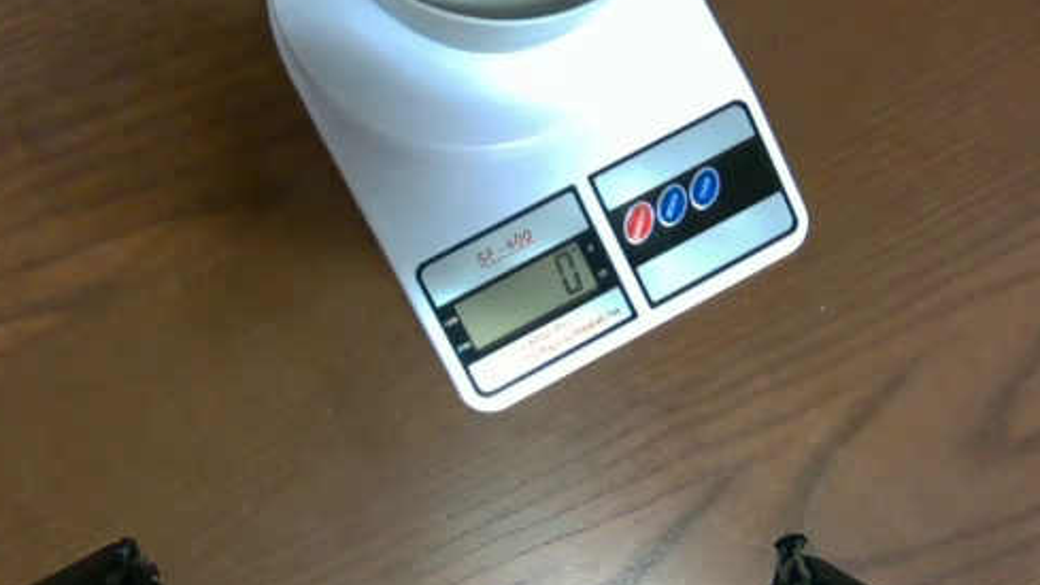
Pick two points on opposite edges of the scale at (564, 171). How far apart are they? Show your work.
Physical size ≈ 15.2 cm
Opposite edges: (357, 203), (712, 14)
Apparent size = √((712 - 357)² + (203 - 14)²) = 402 px
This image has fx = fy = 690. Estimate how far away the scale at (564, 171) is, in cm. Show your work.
Distance from the camera = focal length × physical size / apparent size = 690 × 15.2 / 402 = 26.1 cm
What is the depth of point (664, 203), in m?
0.260
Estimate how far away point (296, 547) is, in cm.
26.8
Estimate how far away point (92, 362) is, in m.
0.267
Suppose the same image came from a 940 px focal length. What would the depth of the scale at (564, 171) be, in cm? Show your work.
Distance from the camera = focal length × physical size / apparent size = 940 × 15.2 / 402 = 35.5 cm
